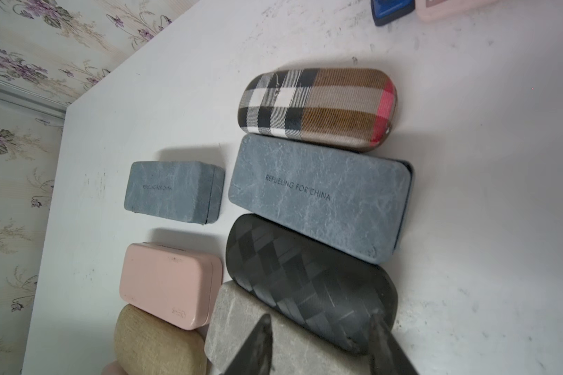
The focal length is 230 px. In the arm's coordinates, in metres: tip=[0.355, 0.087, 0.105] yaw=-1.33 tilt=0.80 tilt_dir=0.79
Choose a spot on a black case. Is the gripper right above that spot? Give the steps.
Black case: pixel (305, 274)
Going straight down, the gripper lands at: (361, 296)
Error right in the image ≈ -0.041 m
Error up in the image ≈ 0.010 m
Image right, in the arm's axes = (cos(yaw), sin(yaw)) = (cos(-1.33), sin(-1.33)) = (0.238, -0.971)
Image up, in the arm's axes = (-sin(yaw), cos(yaw)) = (0.971, 0.238)
Move = error right × image right + error up × image up = -0.041 × (0.238, -0.971) + 0.010 × (0.971, 0.238) = (0.000, 0.042) m
Goal = tip + move = (0.355, 0.087) + (0.000, 0.042) = (0.355, 0.129) m
Distance to move = √(0.000² + 0.042²) = 0.042 m
Lined up (within 0.02 m)? 0.042 ≥ 0.02, so no
